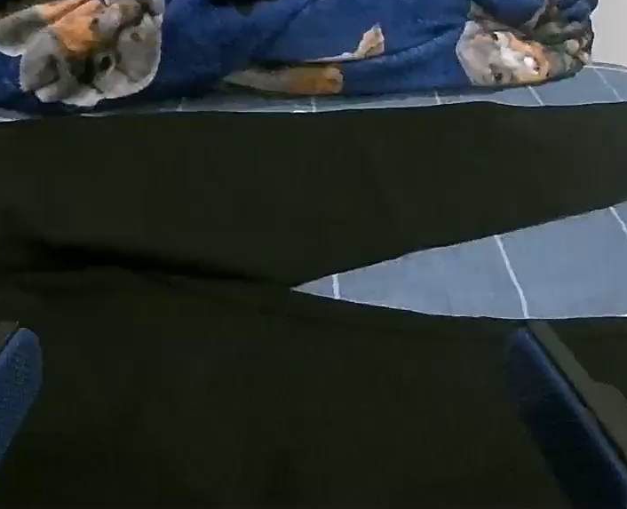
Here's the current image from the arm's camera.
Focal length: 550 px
foreground pick, pixel (88, 297) vs pixel (214, 220): pixel (88, 297)
far object pixel (80, 133) vs pixel (71, 445): pixel (80, 133)
camera-to-pixel (600, 462) distance: 0.075 metres
which nearer pixel (187, 83) or pixel (281, 206): pixel (281, 206)
dist pixel (281, 206) to pixel (187, 83): 0.163 metres
measured distance pixel (214, 220) to pixel (71, 445): 0.183 metres
